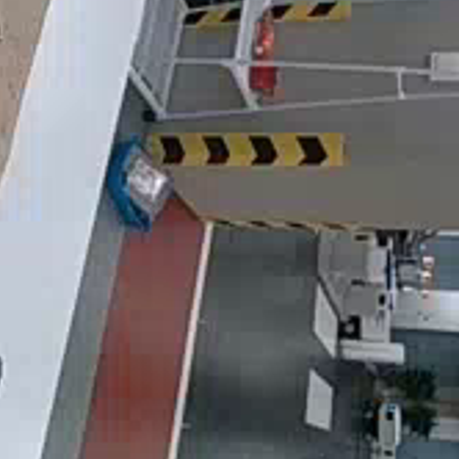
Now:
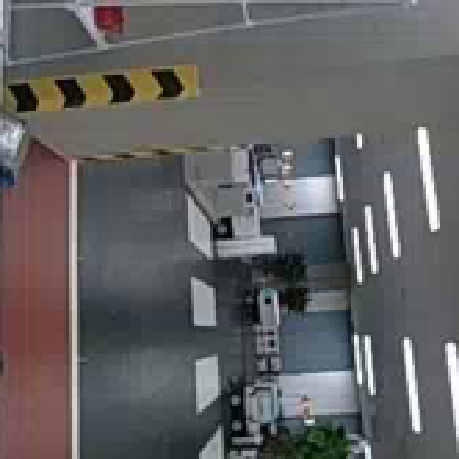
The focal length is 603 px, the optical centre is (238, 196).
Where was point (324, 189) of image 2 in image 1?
out of view
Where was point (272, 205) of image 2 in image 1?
[406, 313]
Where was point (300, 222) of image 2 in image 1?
[434, 337]
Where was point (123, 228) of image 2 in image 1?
[247, 302]
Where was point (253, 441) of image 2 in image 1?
out of view
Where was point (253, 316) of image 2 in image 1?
[370, 431]
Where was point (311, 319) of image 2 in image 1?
[435, 447]
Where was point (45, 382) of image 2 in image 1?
[145, 441]
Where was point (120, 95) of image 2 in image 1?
[263, 157]
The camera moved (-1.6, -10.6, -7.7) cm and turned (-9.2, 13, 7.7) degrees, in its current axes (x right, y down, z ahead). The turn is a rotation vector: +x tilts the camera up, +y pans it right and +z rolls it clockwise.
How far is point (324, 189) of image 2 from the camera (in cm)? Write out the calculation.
Match in image 1: out of view, so can't triangulate
Estimated depth ~ 1231.9 cm
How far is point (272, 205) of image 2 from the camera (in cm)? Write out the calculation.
Match in image 1: (406, 313)
Lens distortion: small
Corrected for the turn = (406, 313) rotated by (9.2, -13, -7.7) degrees = (271, 199)
Parallax in y = 199 - 205 = -6 px, too small to triangulate
Estimated depth ~ 1260.6 cm
